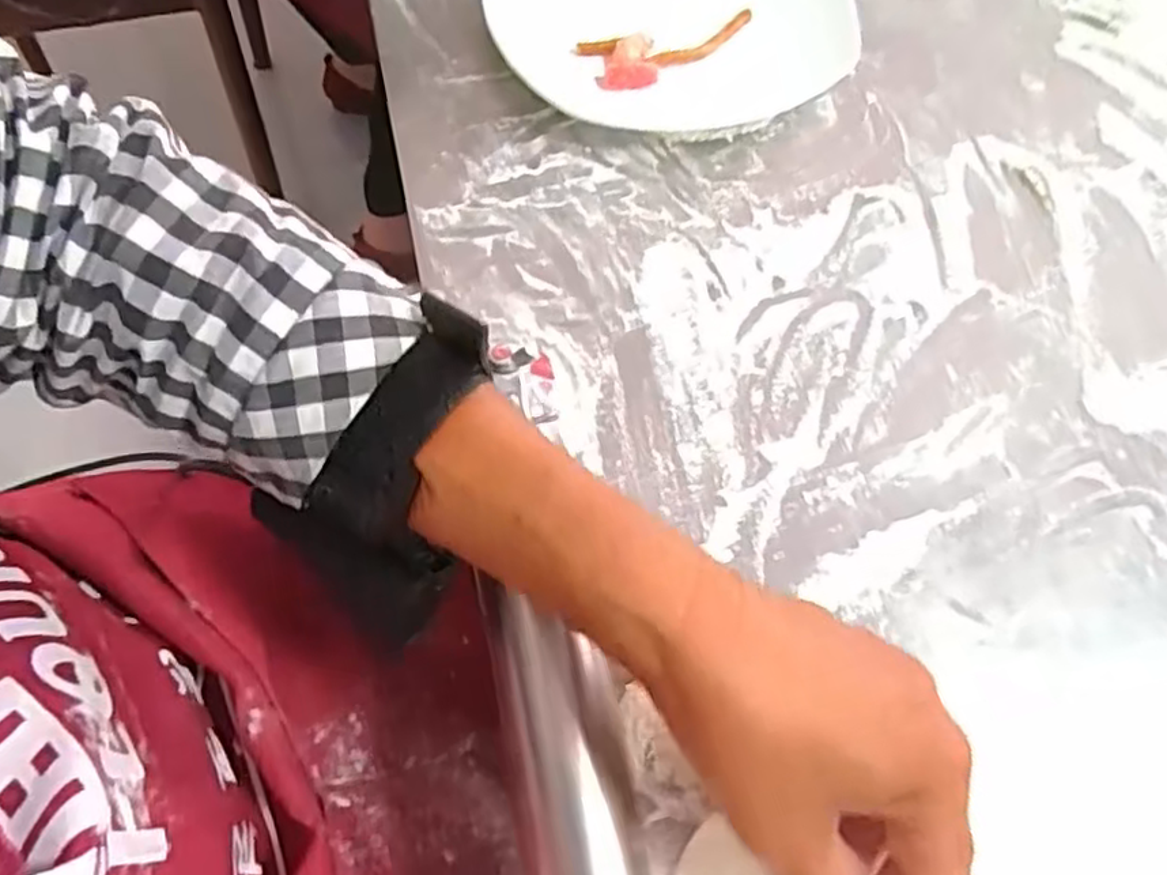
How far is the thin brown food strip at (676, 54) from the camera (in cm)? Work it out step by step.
Opposite edges: (575, 55), (752, 18)
Physical size ≈ 9.0 cm
Apparent size = √((752 - 575)² + (55 - 18)²) = 181 px
Focal length ≈ 850 px
Depth = focal length × physical size / apparent size = 850 × 9.0 / 181 = 42.3 cm
